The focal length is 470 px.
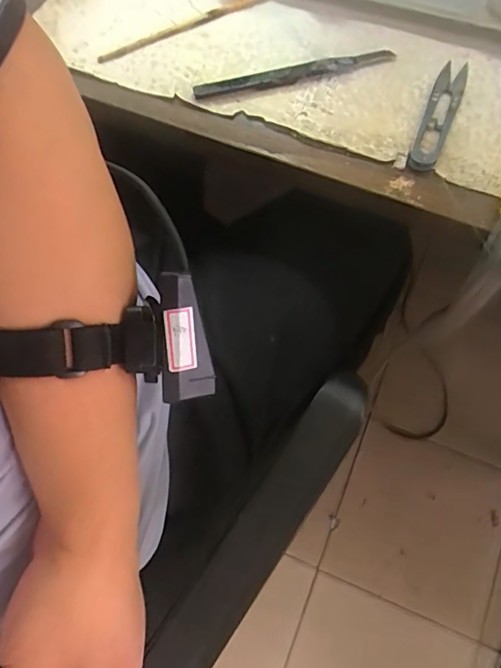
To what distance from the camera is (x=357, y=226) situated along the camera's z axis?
1.516 ft

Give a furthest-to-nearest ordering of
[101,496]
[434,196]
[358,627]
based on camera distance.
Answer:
[358,627]
[434,196]
[101,496]

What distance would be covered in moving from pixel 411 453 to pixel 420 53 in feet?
2.459

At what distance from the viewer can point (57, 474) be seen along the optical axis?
0.235m

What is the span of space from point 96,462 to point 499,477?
0.906 meters

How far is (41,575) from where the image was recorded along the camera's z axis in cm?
23.8

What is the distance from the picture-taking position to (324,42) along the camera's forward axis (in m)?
0.378

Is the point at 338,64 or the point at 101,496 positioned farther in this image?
the point at 338,64

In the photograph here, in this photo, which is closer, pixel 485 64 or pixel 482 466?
pixel 485 64

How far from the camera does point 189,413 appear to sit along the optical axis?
0.376 metres

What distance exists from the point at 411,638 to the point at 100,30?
1.004m

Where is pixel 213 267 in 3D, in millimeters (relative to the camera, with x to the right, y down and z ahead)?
(-31, -56, 393)

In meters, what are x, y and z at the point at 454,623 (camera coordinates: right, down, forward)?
(0.366, 0.518, 0.842)

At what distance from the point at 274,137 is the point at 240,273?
0.108 metres

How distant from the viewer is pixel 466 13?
0.369 meters

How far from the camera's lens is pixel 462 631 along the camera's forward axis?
834 millimetres

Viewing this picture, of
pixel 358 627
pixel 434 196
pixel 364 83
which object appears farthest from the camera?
pixel 358 627

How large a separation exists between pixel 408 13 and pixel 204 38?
166 mm

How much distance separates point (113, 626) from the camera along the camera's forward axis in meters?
0.246

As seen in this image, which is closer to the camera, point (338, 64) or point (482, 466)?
point (338, 64)

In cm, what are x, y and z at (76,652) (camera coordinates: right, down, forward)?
(-8.7, 16.0, 23.6)

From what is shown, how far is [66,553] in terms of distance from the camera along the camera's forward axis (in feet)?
0.779

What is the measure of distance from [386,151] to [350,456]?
0.705m
